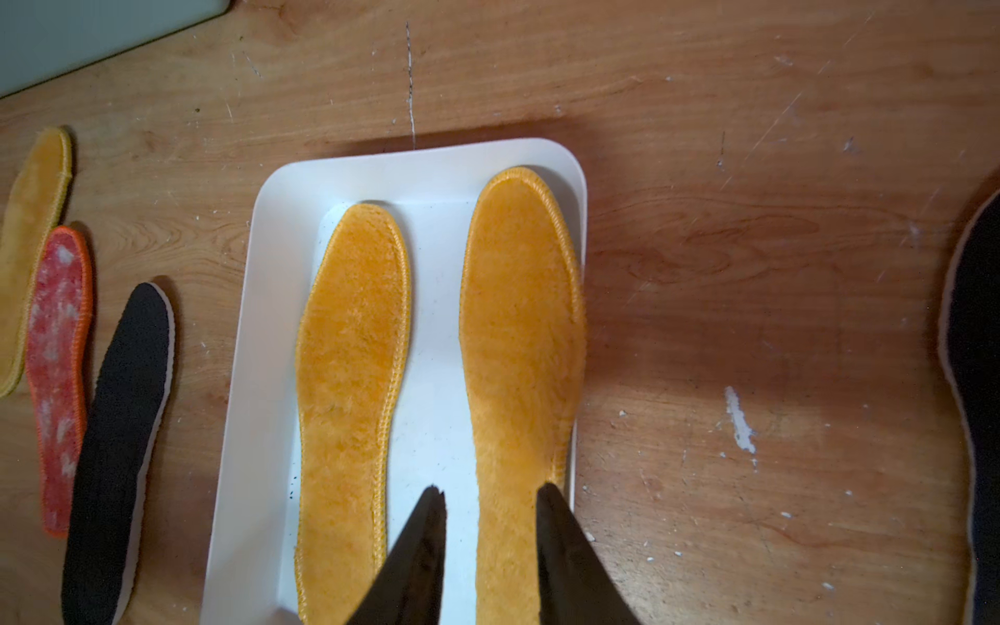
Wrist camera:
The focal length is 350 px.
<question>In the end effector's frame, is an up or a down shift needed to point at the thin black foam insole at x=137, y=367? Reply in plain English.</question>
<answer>It's down.</answer>
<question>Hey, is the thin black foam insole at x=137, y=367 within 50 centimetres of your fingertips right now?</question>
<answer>yep</answer>
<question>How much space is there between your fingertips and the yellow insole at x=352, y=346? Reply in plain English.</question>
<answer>14.4 centimetres.</answer>
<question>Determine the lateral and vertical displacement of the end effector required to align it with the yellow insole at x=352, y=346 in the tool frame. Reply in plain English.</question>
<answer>The gripper should go 8.3 centimetres to the left and 2.7 centimetres down.</answer>
